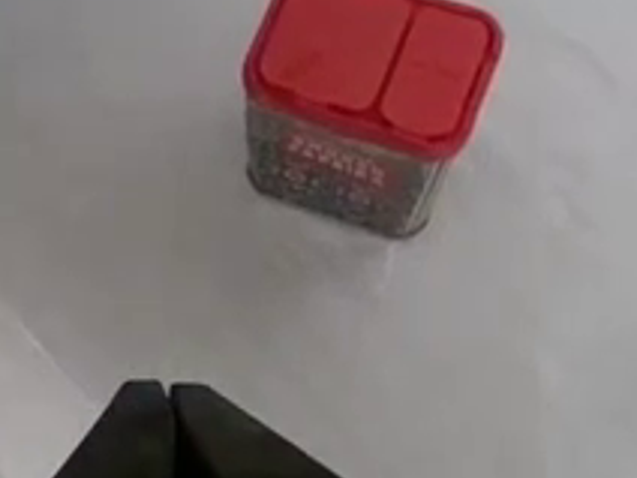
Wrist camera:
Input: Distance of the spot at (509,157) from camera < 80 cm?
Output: Yes.
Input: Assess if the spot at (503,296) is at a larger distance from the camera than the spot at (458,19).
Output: Yes.
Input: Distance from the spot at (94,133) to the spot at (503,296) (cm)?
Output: 15.7 cm.
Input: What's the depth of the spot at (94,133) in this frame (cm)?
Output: 36.5 cm.
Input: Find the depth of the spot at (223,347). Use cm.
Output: 34.3 cm.
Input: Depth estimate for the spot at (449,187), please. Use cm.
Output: 36.6 cm.
